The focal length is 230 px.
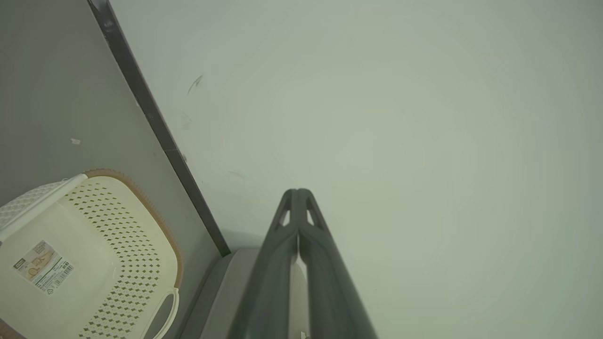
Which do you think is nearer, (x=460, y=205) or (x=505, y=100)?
(x=505, y=100)

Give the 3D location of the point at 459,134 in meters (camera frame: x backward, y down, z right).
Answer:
(-0.389, -0.050, 0.272)

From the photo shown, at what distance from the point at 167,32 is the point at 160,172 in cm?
29.2

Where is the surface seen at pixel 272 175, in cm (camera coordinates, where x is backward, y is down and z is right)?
(-49.7, 2.7, -6.0)

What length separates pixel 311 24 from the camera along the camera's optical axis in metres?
0.350

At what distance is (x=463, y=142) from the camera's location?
0.396 meters

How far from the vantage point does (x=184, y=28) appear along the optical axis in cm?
38.1

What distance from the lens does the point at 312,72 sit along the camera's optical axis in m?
0.382

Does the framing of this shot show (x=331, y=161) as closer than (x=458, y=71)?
No

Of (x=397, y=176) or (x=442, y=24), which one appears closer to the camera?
(x=442, y=24)

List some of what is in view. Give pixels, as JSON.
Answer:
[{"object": "basket", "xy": [117, 244]}]

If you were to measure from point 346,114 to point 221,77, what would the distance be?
0.232 meters

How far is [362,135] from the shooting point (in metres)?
0.417

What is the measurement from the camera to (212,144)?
0.481 metres

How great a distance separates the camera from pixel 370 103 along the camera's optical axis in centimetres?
38.9

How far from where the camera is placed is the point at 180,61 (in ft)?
1.335

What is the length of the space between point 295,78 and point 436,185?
337mm

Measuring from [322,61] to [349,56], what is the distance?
4.2 centimetres
